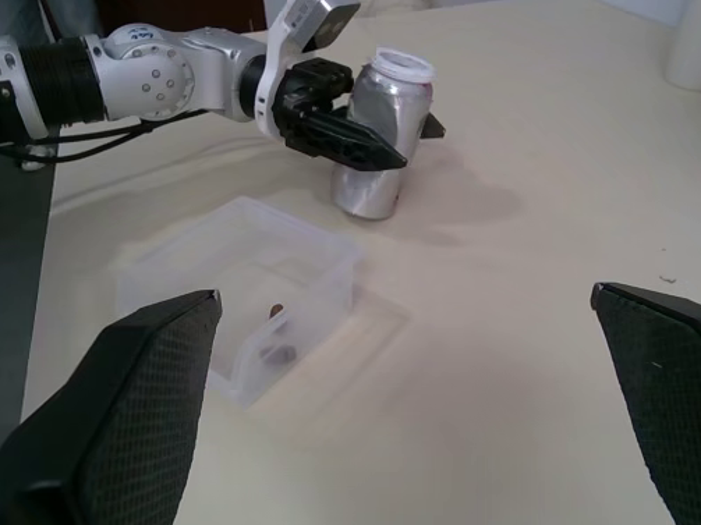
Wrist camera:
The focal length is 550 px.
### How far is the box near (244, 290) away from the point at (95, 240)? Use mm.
133 mm

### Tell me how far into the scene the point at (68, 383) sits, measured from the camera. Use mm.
67 mm

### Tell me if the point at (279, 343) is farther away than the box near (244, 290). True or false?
false

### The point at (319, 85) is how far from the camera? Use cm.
37.0 cm

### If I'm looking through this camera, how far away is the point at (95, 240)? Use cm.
41.0 cm

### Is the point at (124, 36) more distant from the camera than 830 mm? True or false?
false

